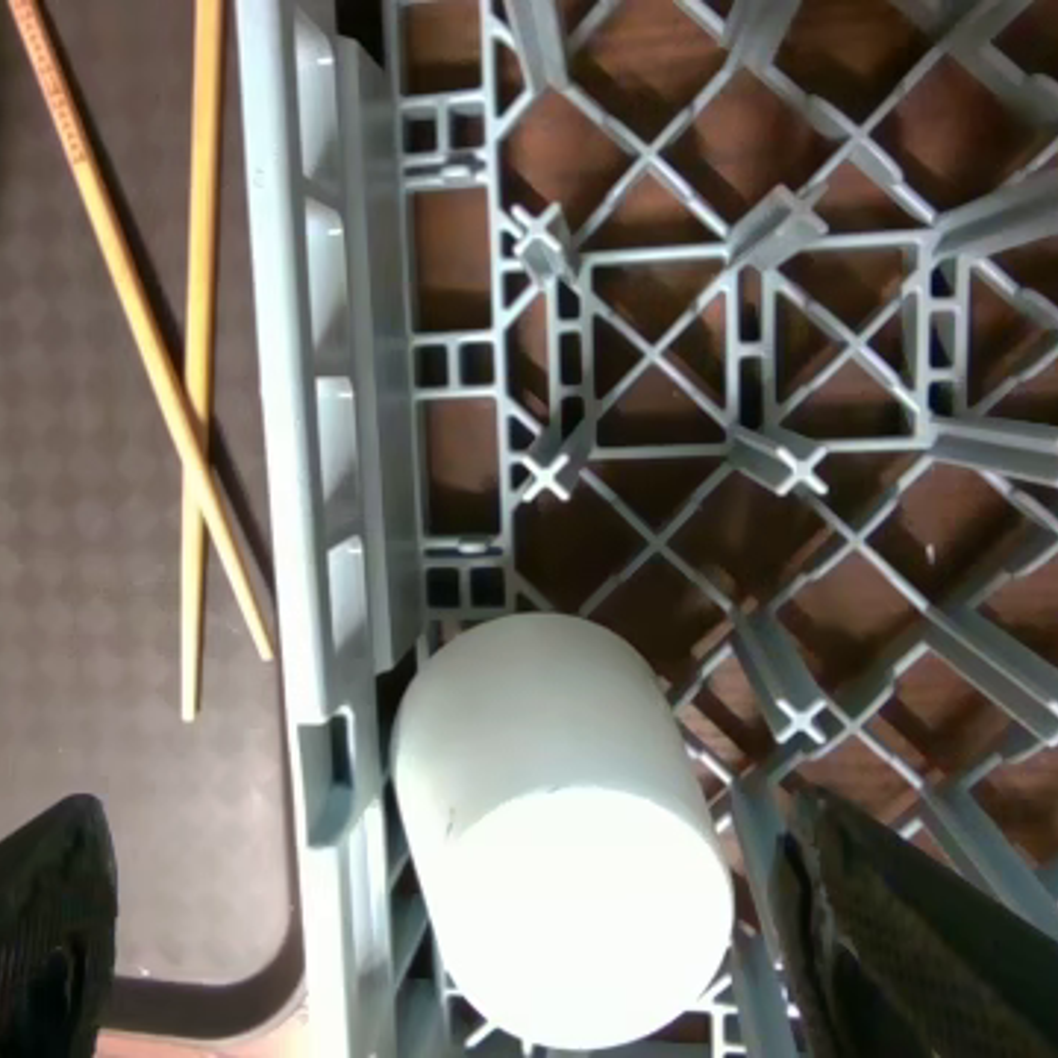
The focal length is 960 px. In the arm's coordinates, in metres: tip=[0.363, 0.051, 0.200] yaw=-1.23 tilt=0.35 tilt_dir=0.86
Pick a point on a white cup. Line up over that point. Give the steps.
White cup: at (551, 803)
Where the gripper would land: (550, 560)
Error right in the image ~ 0.008 m
Error up in the image ~ -0.027 m
Image right, in the arm's axes = (cos(yaw), sin(yaw)) = (cos(-1.23), sin(-1.23)) = (0.334, -0.942)
Image up, in the arm's axes = (-sin(yaw), cos(yaw)) = (0.942, 0.334)
Move = error right * image right + error up * image up = 0.008 * (0.334, -0.942) + (-0.027) * (0.942, 0.334) = (-0.023, -0.017) m
Target = tip + move = (0.363, 0.051) + (-0.023, -0.017) = (0.340, 0.034) m
Distance to move = sqrt((-0.023)**2 + (-0.017)**2) = 0.029 m
Already lined up (within 0.02 m)? 0.029 >= 0.02, so no
